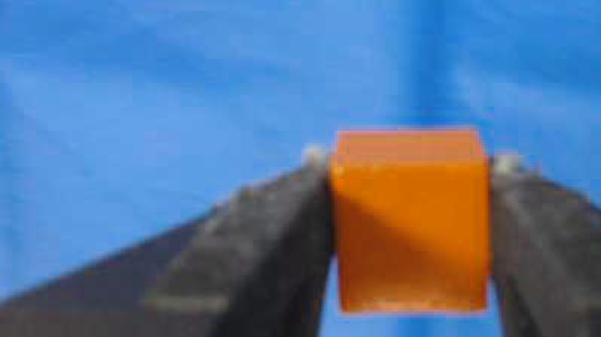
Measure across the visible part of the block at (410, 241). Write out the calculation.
Physical span ≈ 2.9 cm
Edge pixels: (409, 131), (411, 312)
Apparent span = sqrt((411 - 409)^2 + (312 - 131)^2) = 181 px
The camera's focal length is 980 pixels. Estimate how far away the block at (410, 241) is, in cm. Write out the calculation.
Distance from the camera = focal length * physical span / apparent span = 980 * 2.9 / 181 = 15.7 cm
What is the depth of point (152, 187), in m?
0.392
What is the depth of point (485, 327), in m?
0.402
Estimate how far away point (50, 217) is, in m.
0.394
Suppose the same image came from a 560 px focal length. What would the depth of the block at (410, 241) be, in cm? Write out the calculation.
Distance from the camera = focal length * physical span / apparent span = 560 * 2.9 / 181 = 9.0 cm
